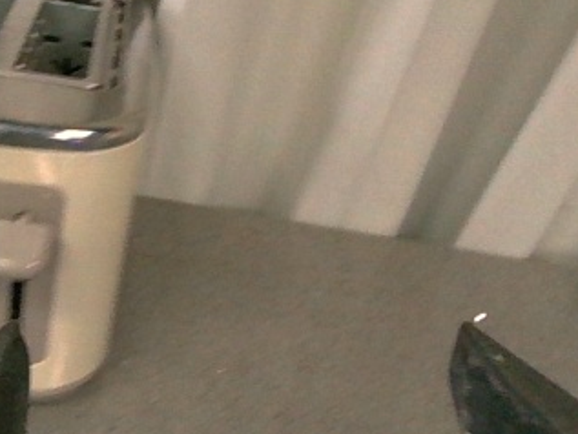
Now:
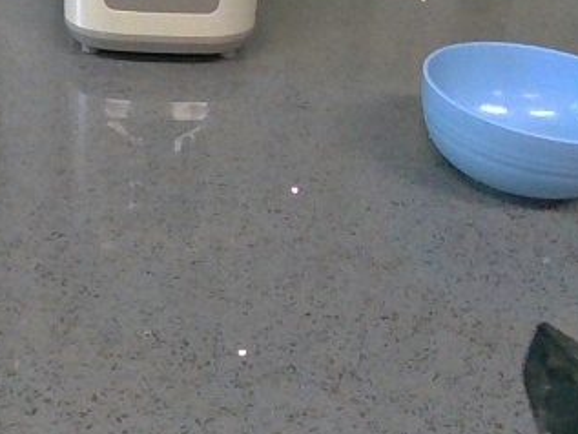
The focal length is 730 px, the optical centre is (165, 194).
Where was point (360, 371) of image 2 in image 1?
out of view
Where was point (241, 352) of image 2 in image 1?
out of view
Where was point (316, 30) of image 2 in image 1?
[201, 321]
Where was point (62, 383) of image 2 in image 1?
out of view
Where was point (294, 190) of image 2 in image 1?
out of view
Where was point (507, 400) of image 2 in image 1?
out of view
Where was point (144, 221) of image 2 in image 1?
out of view
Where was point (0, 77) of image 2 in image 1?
out of view
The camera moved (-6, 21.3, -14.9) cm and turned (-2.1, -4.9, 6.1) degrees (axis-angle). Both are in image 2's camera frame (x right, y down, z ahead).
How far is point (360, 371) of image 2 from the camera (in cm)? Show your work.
Same point in image 1: out of view, so can't triangulate
Estimated depth ≈ 29.9 cm
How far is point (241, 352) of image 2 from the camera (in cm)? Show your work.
Same point in image 1: out of view, so can't triangulate
Estimated depth ≈ 30.4 cm
